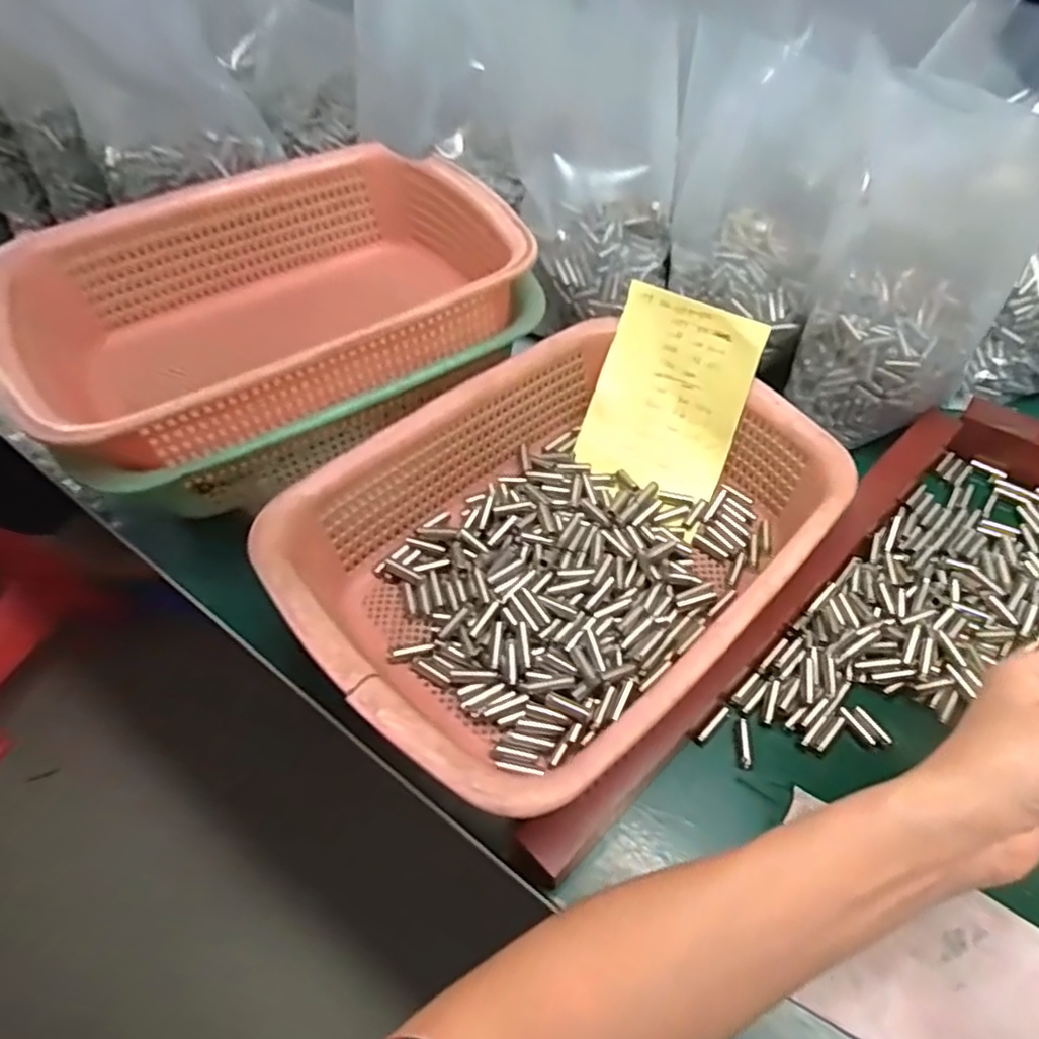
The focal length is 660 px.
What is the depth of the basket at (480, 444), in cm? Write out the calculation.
Edges: (776, 391), (408, 759)
Actual span ≈ 29.9 cm
Span in pixels = √((776 - 408)² + (759 - 391)²) = 520 px
Distance = focal length × actual span / span in pixels = 660 × 29.9 / 520 = 38.0 cm
